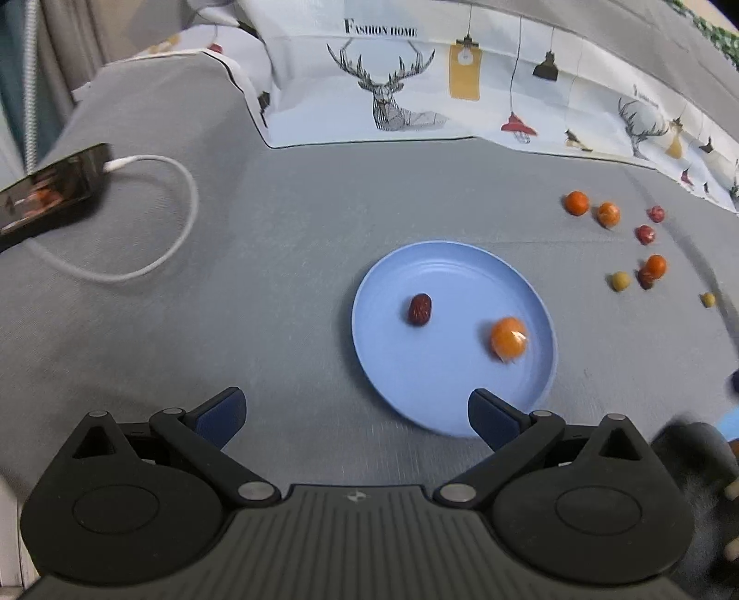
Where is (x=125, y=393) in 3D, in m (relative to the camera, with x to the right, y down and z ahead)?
(-0.139, 0.051, 0.165)

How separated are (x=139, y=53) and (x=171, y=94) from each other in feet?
1.043

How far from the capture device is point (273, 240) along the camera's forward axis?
13.76 inches

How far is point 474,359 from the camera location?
0.302 meters

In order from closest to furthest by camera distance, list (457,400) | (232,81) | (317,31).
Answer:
(457,400) < (232,81) < (317,31)

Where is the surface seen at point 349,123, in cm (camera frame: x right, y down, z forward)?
(-1.5, -29.3, 48.9)

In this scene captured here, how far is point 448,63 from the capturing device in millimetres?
482

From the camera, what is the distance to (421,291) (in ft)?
1.095

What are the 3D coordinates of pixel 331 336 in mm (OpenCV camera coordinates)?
(-24, 25, 303)

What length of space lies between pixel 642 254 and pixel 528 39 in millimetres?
427

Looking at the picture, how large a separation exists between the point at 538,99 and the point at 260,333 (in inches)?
25.71

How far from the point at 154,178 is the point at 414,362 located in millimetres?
263

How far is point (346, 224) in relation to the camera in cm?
38.1

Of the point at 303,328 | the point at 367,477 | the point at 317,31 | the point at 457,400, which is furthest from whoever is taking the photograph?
the point at 317,31

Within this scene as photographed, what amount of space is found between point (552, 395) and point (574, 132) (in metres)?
0.568

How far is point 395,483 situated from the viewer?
24.7 centimetres

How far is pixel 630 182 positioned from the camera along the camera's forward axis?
489mm

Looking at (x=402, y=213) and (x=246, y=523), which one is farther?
(x=402, y=213)

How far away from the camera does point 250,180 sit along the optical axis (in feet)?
1.244

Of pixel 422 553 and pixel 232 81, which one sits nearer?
pixel 422 553

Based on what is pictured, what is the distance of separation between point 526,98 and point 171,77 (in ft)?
1.978

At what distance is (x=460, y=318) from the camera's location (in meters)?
0.322

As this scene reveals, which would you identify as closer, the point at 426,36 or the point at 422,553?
the point at 422,553
